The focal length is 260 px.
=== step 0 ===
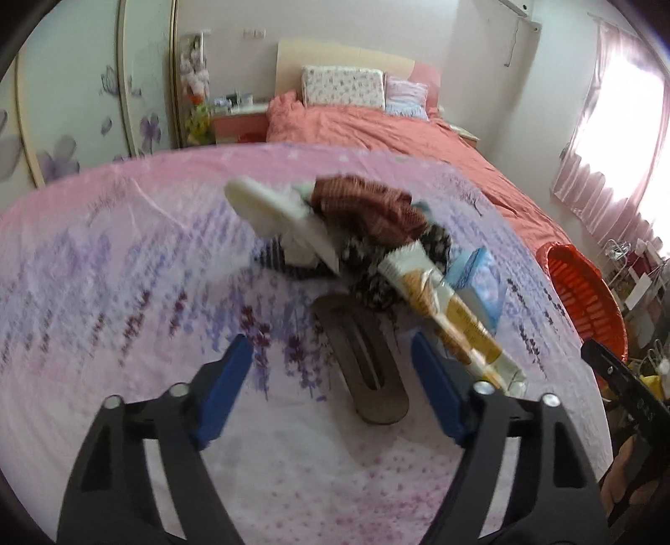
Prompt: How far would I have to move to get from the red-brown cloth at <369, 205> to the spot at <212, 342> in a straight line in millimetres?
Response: Just about 140 millimeters.

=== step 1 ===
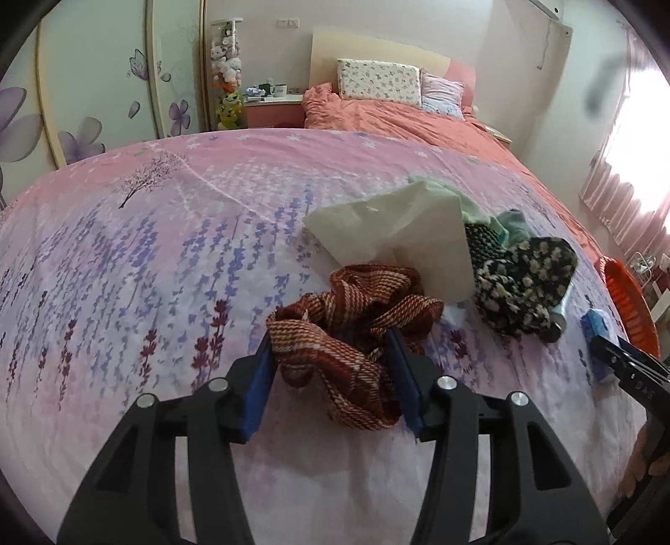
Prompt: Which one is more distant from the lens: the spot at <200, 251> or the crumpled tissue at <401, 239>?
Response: Looks like the spot at <200, 251>.

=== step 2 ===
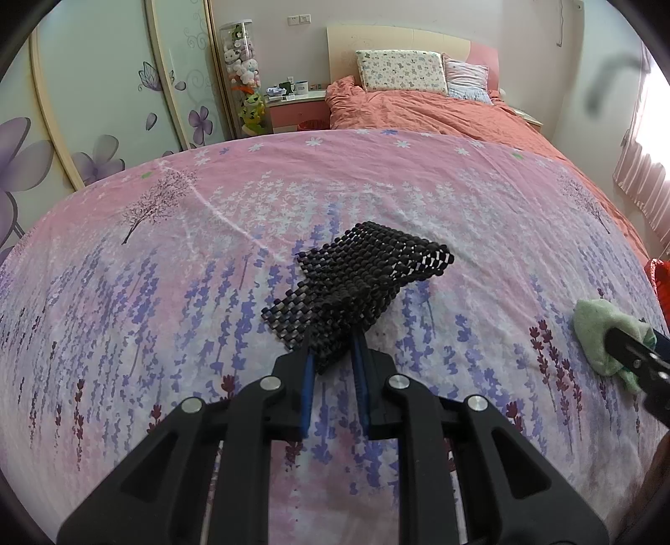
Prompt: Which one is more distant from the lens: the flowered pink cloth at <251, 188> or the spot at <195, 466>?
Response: The flowered pink cloth at <251, 188> is further.

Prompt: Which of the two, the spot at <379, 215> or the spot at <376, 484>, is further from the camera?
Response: It's the spot at <379, 215>.

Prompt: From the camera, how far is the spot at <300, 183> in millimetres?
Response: Somewhere near 224 millimeters.

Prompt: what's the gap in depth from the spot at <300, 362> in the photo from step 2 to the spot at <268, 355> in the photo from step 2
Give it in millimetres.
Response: Looks like 36 millimeters.

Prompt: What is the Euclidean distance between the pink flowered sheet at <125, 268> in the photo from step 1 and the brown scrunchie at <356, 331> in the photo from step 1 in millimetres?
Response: It comes to 179 millimeters.

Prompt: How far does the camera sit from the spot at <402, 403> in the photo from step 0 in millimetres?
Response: Close to 135 millimeters.

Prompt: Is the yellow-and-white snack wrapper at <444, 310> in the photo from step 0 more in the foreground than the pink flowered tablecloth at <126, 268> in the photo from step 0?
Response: Yep.

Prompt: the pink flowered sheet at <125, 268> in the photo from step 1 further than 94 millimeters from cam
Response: Yep.

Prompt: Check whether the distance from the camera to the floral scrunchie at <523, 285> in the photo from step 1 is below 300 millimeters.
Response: Yep.

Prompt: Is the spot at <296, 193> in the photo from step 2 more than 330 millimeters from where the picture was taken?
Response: Nope.

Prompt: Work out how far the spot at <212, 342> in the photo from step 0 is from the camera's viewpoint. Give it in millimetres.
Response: It's roughly 160 millimeters from the lens.

